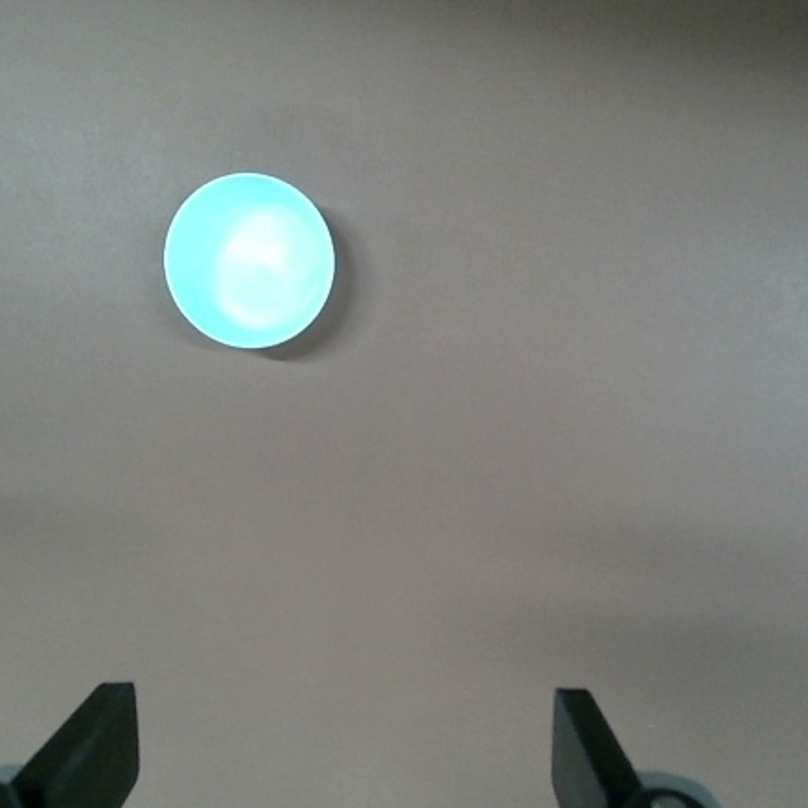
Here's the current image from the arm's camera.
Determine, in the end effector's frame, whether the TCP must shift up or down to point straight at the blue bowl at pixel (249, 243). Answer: up
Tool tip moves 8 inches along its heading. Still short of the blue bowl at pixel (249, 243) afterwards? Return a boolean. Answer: true
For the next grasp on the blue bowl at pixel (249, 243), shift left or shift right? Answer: left
